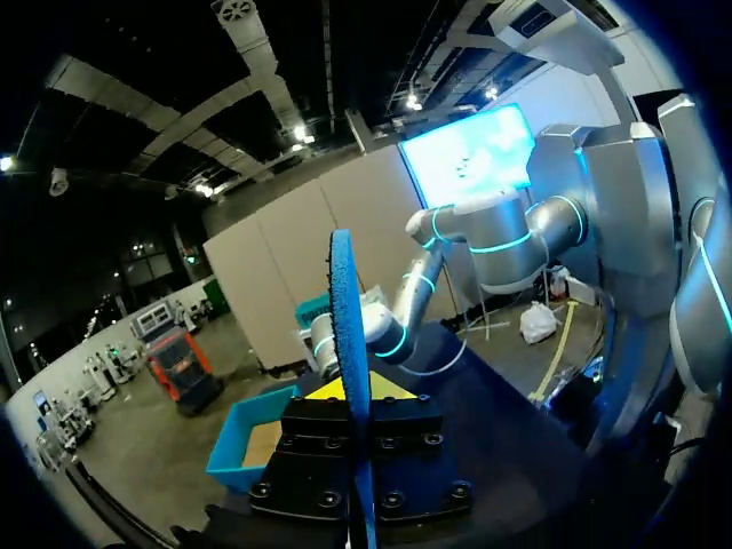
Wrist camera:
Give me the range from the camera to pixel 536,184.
448 mm

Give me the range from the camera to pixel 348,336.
74 mm

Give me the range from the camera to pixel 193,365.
2454 mm

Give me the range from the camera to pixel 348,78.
3965 mm

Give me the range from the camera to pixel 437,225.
574 mm

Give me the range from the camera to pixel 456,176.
1680 mm

